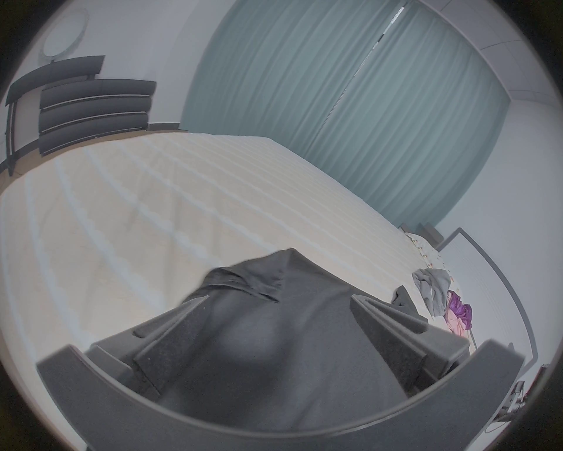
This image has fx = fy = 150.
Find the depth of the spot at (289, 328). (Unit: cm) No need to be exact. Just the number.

16

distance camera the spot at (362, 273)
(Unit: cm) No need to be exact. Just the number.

32

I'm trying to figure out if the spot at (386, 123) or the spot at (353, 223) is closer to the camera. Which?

spot at (353, 223)

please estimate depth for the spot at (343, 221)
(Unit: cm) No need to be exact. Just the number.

50

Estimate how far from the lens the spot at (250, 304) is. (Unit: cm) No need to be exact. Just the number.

16

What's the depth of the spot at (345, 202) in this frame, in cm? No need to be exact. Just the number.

73

